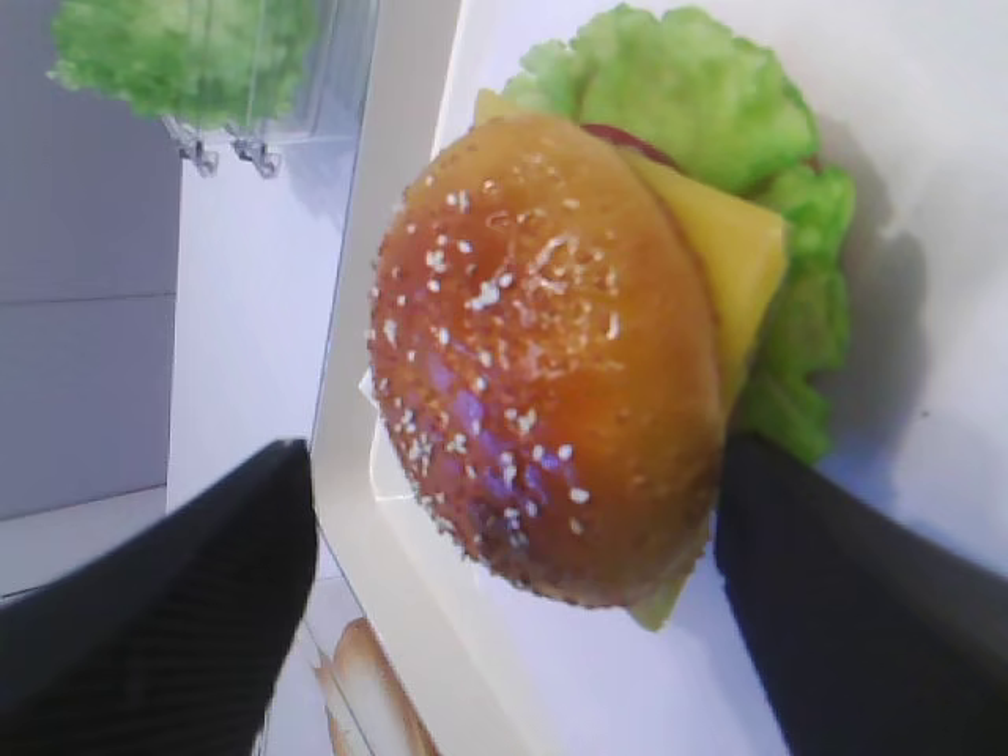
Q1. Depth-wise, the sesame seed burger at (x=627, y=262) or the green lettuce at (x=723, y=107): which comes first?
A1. The sesame seed burger

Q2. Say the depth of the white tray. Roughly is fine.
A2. 14 cm

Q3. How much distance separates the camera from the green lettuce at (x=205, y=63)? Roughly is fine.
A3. 27 cm

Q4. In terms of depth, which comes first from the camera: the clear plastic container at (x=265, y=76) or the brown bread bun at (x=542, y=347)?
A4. The brown bread bun

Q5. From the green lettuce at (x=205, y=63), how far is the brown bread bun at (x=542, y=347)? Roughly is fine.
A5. 21 cm

